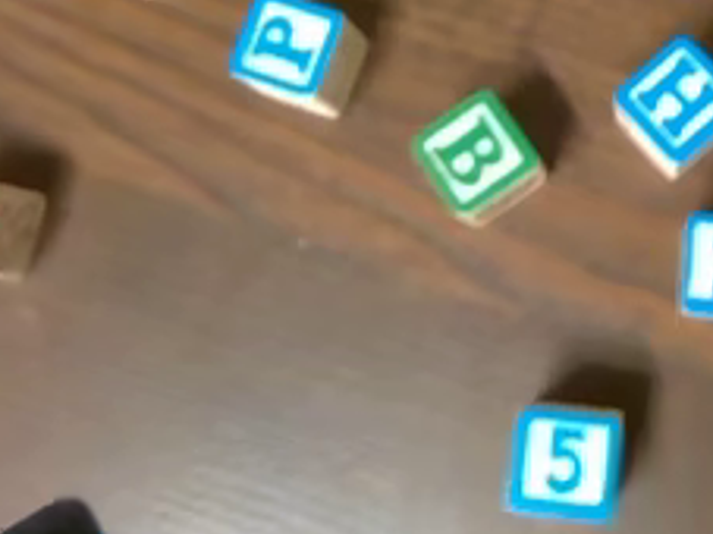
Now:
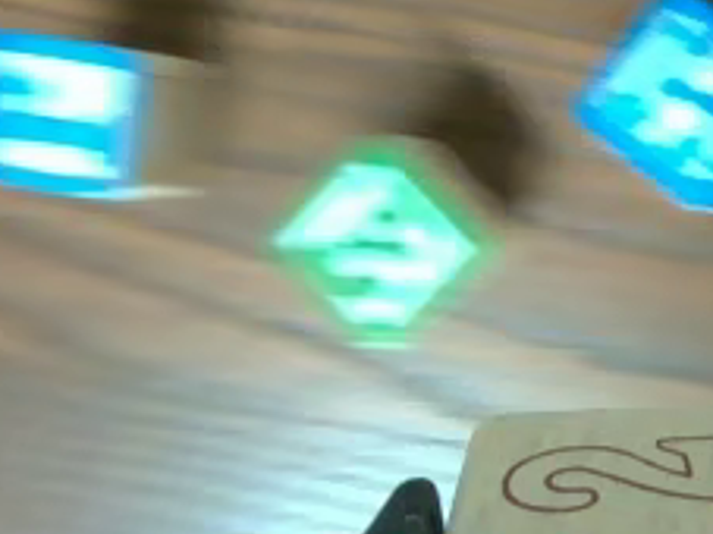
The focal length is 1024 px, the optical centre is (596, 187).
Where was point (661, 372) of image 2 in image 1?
[627, 282]
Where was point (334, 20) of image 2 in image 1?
[459, 28]
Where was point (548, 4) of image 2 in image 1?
[596, 42]
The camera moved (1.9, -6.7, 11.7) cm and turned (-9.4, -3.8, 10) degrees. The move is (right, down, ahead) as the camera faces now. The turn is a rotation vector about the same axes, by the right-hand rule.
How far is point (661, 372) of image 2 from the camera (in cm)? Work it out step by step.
In image 1: (627, 282)
Lens distortion: small
With the camera's turn undone = (627, 282) rotated by (9.4, 3.8, -10) degrees = (696, 102)
Shift in y = 102 - 372 = -270 px
Pixels from centre = 102 - 187 = -85 px
Depth = (focal length * move down - pixels from centre * move ahead) / shift = (1024 * (-6.7) - (-85) * 11.7) / (-270) = (-6860.8 - (-994.5)) / (-270) = -5866.3 / (-270) = 21.7 cm
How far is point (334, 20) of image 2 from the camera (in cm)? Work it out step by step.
In image 1: (459, 28)
Lens distortion: small
With the camera's turn undone = (459, 28) rotated by (9.4, 3.8, -10) degrees = (482, -126)
Shift in x = 482 - 334 = 148 px
Pixels from centre = 482 - 596 = -114 px
Depth = (focal length * move right - pixels from centre * move ahead) / shift = (1024 * 1.9 - (-114) * 11.7) / 148 = (1945.6 - (-1333.8)) / 148 = 3279.4 / 148 = 22.2 cm
